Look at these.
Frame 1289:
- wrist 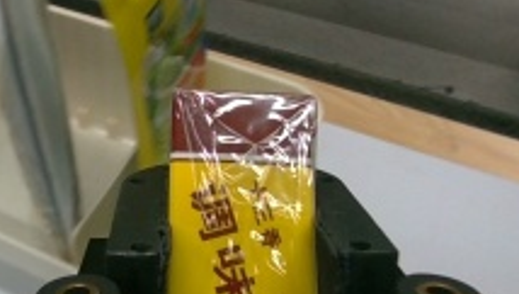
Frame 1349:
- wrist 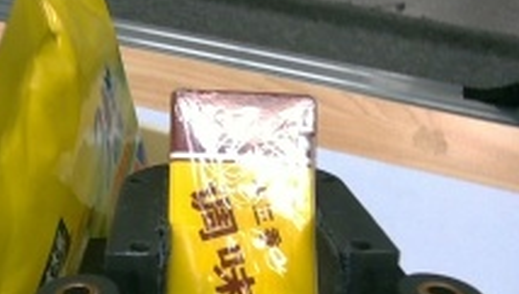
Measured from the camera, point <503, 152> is 403 millimetres away.
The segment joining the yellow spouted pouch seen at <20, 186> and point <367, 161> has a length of 291 millimetres.
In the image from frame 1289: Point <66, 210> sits 242 millimetres from the camera.
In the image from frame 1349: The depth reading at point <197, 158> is 85 millimetres.
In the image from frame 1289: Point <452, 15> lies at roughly 1755 millimetres from the camera.
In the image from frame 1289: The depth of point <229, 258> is 84 millimetres.
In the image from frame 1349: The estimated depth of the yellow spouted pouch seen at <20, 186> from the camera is 86 millimetres.
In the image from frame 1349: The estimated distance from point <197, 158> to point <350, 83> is 1178 millimetres.
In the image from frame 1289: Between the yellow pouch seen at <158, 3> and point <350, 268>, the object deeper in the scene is the yellow pouch seen at <158, 3>.
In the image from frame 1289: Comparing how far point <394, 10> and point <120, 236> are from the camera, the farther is point <394, 10>.
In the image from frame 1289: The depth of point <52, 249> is 298 millimetres.
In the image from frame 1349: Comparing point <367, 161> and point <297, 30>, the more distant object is point <297, 30>.
